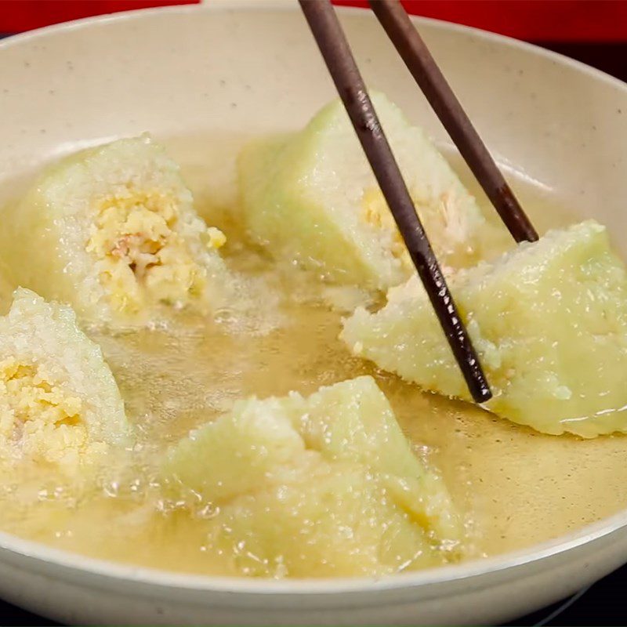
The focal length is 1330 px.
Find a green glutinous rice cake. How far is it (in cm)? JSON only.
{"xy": [316, 487], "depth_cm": 37.7}
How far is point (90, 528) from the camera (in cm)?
39.6
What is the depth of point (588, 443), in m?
0.443
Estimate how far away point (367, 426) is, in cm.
39.3
